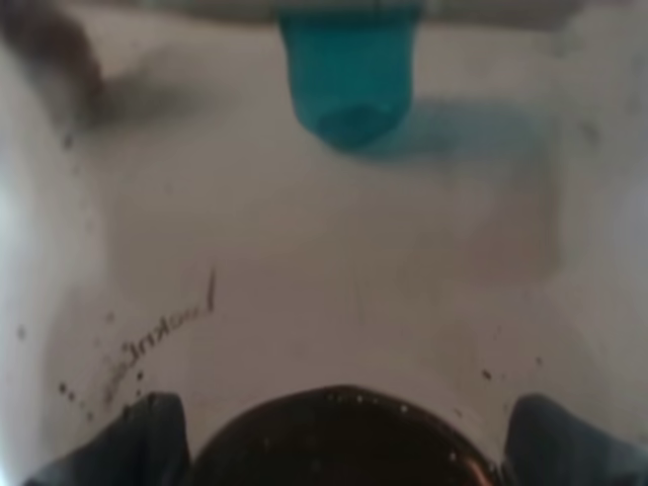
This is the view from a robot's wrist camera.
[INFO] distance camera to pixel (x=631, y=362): 24.9 centimetres
